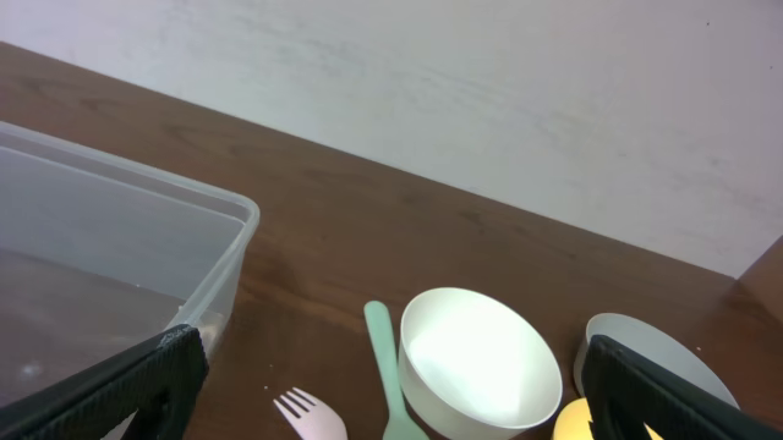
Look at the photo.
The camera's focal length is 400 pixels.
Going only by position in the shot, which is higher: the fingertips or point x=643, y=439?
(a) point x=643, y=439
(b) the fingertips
(b)
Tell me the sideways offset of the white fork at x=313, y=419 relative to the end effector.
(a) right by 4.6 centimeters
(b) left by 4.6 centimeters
(b)
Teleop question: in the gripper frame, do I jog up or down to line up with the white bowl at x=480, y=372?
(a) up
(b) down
(b)
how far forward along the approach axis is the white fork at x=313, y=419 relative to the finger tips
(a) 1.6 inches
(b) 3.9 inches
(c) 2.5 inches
(b)
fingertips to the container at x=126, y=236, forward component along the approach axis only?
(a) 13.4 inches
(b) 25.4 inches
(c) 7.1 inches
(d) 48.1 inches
(c)
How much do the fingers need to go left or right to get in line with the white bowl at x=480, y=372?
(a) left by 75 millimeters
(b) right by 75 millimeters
(b)
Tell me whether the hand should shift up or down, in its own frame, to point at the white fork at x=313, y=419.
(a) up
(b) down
(b)
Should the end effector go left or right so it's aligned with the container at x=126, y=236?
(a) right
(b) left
(b)
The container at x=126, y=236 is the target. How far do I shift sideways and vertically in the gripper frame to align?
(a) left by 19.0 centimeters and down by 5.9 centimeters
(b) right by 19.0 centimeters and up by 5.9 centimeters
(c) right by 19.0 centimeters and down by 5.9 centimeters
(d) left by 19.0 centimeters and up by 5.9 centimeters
(a)
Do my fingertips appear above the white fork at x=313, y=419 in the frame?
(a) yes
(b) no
(a)
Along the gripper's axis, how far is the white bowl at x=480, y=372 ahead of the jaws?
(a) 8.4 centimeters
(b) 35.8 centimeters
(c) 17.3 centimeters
(c)
